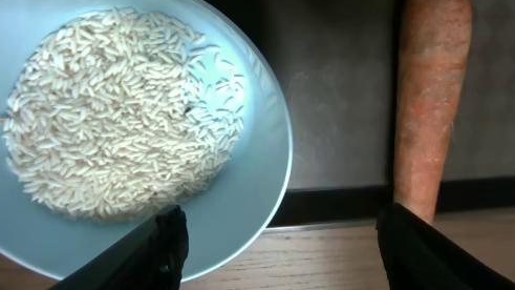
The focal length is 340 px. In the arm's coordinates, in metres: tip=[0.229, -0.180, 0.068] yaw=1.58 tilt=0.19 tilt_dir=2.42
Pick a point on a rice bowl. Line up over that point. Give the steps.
Rice bowl: at (269, 152)
Going straight down, the gripper lands at: (262, 149)
Offset right in the picture: about 0.002 m
Offset up in the picture: about -0.001 m
Picture right, in the arm's axes = (cos(yaw), sin(yaw)) = (cos(1.58), sin(1.58)) = (-0.009, 1.000)
Picture up, in the arm's axes = (-sin(yaw), cos(yaw)) = (-1.000, -0.009)
Move = offset right * picture right + offset up * picture up = 0.002 * (-0.009, 1.000) + (-0.001) * (-1.000, -0.009) = (0.001, 0.002) m
New position = tip + move = (0.229, -0.180) + (0.001, 0.002) = (0.230, -0.178) m
Length of the move = sqrt(0.001^2 + 0.002^2) = 0.002 m
Already lined up (within 0.02 m)? 0.002 < 0.02, so yes
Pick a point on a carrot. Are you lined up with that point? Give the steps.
Carrot: at (429, 90)
Going straight down, the gripper lands at: (262, 149)
Offset right in the picture: about 0.069 m
Offset up in the picture: about 0.022 m
Picture right, in the arm's axes = (cos(yaw), sin(yaw)) = (cos(1.58), sin(1.58)) = (-0.009, 1.000)
Picture up, in the arm's axes = (-sin(yaw), cos(yaw)) = (-1.000, -0.009)
Move = offset right * picture right + offset up * picture up = 0.069 * (-0.009, 1.000) + 0.022 * (-1.000, -0.009) = (-0.023, 0.069) m
New position = tip + move = (0.229, -0.180) + (-0.023, 0.069) = (0.206, -0.111) m
Length of the move = sqrt((-0.023)^2 + 0.069^2) = 0.073 m
Lined up (within 0.02 m)? 0.073 >= 0.02, so no
